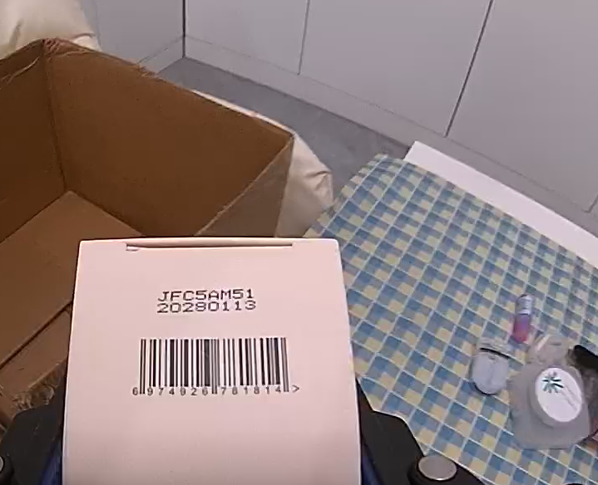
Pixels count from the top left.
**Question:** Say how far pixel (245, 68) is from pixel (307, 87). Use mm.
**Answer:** about 217 millimeters

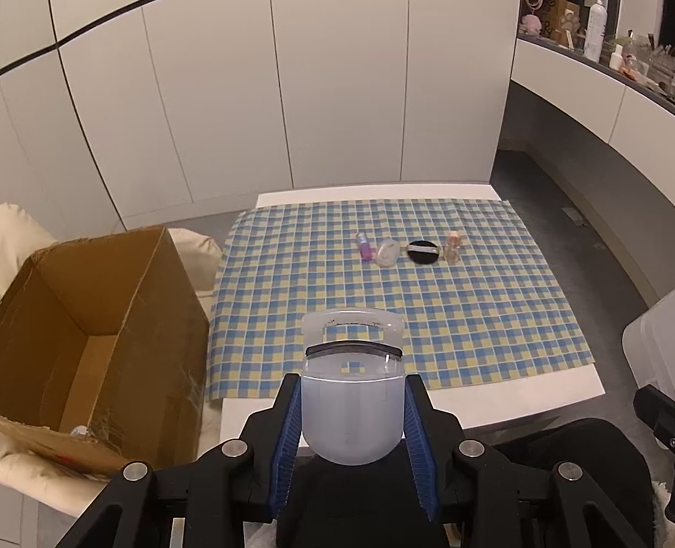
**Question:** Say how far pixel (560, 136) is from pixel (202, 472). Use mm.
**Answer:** about 2143 millimeters

